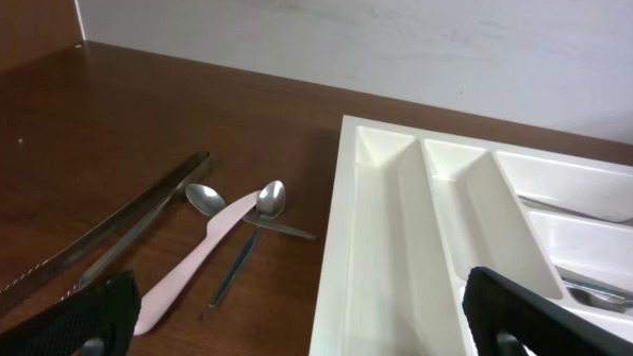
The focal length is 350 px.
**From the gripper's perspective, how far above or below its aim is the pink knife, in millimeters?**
The pink knife is 125 millimeters down.

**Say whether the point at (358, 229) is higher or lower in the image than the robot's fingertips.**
In the image, the point at (358, 229) appears higher than the robot's fingertips.

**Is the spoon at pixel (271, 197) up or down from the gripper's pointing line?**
You'd move down.

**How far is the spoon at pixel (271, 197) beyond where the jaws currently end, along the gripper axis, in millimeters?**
That'd be 212 millimeters.

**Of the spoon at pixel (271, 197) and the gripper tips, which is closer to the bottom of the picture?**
The gripper tips are nearer the bottom of the picture than the spoon at pixel (271, 197).

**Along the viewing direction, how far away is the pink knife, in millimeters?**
Looks like 250 millimeters.

